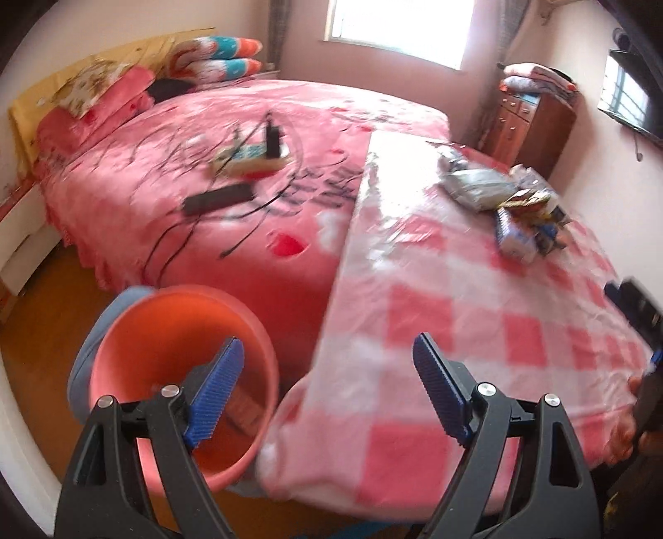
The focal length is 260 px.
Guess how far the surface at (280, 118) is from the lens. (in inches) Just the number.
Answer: 30.2
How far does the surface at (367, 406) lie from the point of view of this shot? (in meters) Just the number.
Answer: 0.140
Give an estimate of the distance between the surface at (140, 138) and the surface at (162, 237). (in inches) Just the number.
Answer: 27.9
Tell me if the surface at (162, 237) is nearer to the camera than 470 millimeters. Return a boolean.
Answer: true
